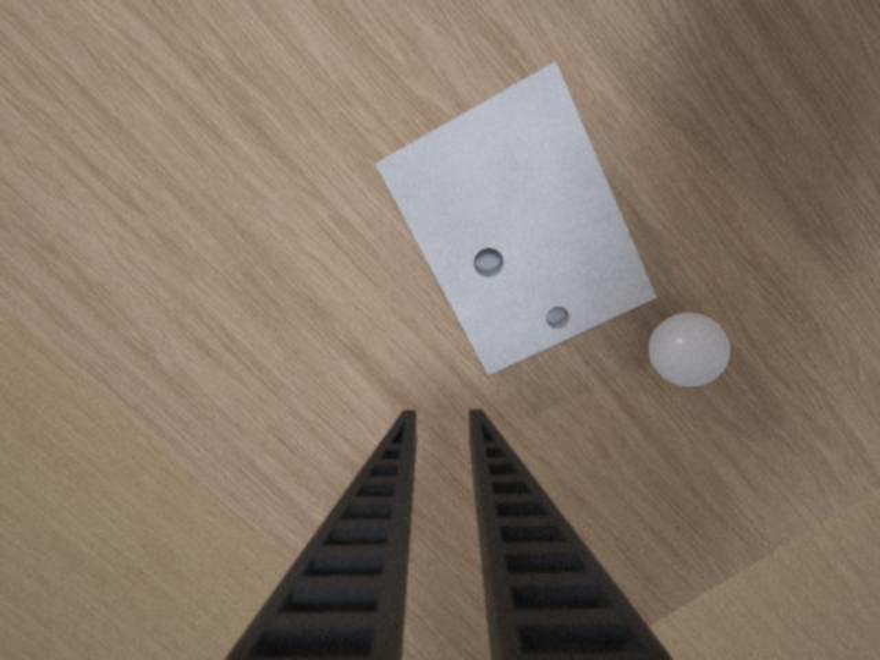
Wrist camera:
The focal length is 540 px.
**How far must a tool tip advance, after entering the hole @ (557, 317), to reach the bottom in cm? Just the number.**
2.0

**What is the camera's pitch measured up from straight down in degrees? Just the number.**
17

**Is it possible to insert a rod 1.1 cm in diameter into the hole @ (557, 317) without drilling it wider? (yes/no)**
yes

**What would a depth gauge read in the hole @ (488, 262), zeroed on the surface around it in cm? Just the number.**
3.4

